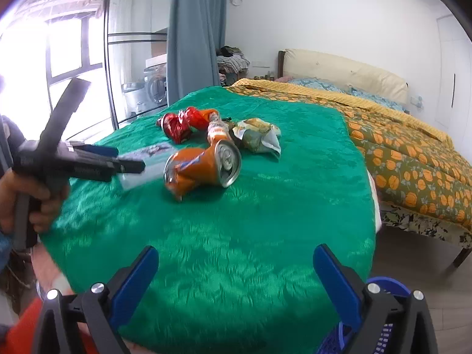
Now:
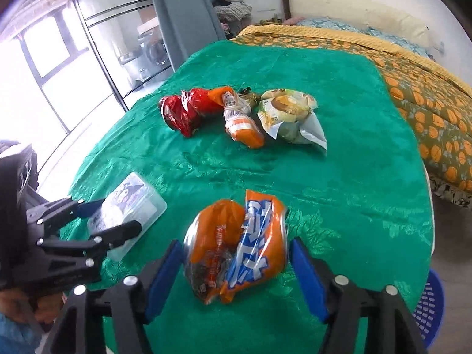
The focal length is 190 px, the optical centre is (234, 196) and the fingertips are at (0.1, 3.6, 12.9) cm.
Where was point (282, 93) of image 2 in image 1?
[253, 118]
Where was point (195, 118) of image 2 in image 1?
[185, 130]
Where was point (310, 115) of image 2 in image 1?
[270, 130]
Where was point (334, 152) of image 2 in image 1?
[288, 159]
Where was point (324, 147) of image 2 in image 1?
[278, 152]
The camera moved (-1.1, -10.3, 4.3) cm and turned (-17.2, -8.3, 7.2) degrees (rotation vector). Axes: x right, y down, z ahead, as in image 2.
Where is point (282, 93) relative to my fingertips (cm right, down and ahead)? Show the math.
Match in image 1: (253, 118)
Lens distortion: too large to triangulate
Estimated depth ≈ 27.2 cm
Right of the camera ≈ 7.9 cm
Down from the camera ≈ -17.1 cm
From the fingertips = (right, down, depth) - fingertips = (7.9, -17.1, 27.2) - (0.1, 3.6, 12.9) = (7.8, -20.7, 14.3) cm
Between the fingers? no
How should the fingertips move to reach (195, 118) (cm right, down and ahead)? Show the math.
Match in image 1: (185, 130)
Lens distortion: small
Without the rotation = (185, 130) rotated by (17.2, 8.3, -7.2) degrees = (195, 66)
Disparity in y = 66 - 118 = -52 px
Pixels from centre = 66 - 196 = -130 px
Depth = (focal length * move down - pixels from centre * move ahead) / disparity = (190 * (-10.3) - (-130) * 4.3) / (-52) = (-1957 - (-559)) / (-52) = -1398 / (-52) = 26.9 cm
Right of the camera ≈ -6.1 cm
Down from the camera ≈ -12.0 cm
From the fingertips = (right, down, depth) - fingertips = (-6.1, -12.0, 26.9) - (0.1, 3.6, 12.9) = (-6.2, -15.6, 14.0) cm
Between the fingers? no
